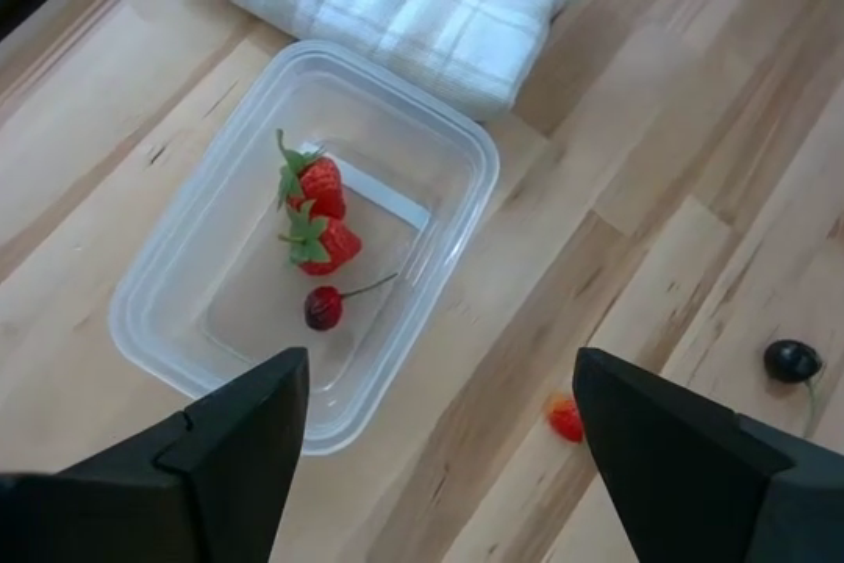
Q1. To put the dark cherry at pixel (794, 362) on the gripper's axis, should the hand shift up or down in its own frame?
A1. down

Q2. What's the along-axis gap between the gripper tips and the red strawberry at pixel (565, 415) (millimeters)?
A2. 135 mm

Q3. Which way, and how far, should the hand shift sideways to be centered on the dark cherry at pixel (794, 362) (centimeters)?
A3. right by 20.8 cm

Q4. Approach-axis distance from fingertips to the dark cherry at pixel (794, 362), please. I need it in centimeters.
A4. 15.5 cm

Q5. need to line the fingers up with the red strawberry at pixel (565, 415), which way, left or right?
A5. right

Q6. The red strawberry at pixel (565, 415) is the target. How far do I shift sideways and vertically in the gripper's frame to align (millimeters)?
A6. right by 74 mm / down by 102 mm

